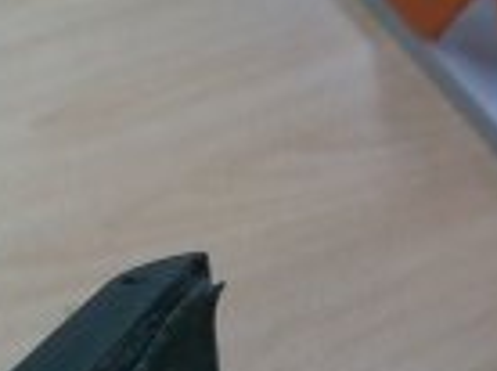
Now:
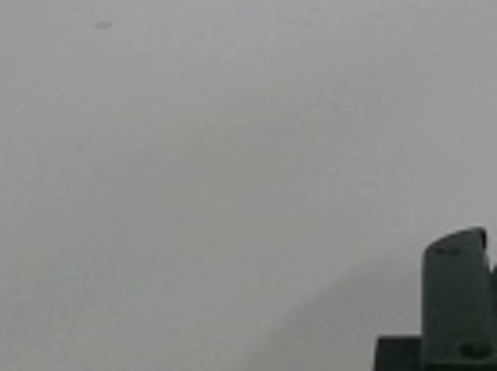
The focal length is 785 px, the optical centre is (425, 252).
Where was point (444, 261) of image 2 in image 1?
on the gripper
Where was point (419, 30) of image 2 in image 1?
out of view
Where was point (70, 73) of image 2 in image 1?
out of view
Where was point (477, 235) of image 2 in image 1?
on the gripper
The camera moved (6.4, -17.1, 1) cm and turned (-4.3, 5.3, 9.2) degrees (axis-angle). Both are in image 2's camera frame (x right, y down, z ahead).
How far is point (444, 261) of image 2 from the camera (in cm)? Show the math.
Match in image 1: it moves with the camera, so can't triangulate
Depth ≈ 9.3 cm
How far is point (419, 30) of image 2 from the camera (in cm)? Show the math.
Match in image 1: out of view, so can't triangulate
Depth ≈ 15.0 cm
